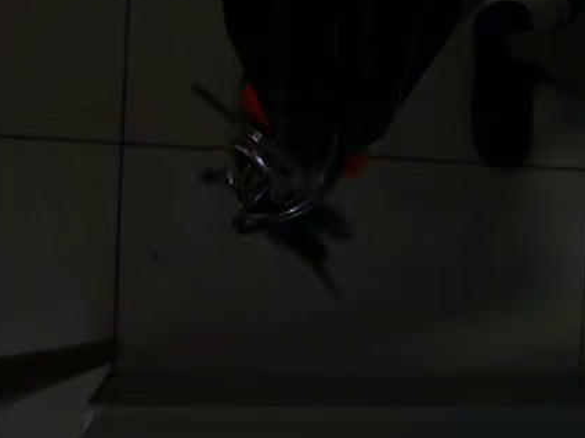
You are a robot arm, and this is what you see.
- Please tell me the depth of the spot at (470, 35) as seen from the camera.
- 0.667m
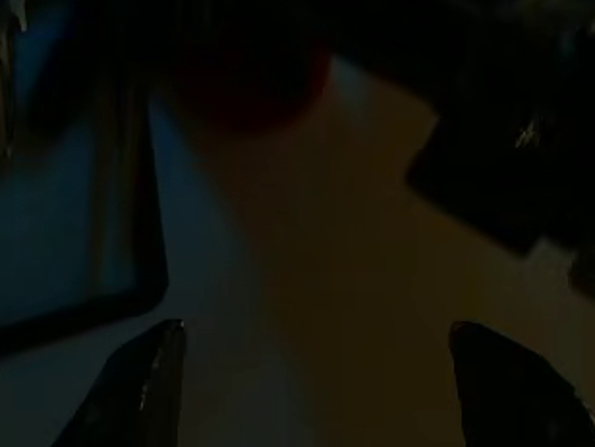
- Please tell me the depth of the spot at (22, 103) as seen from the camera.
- 0.156m
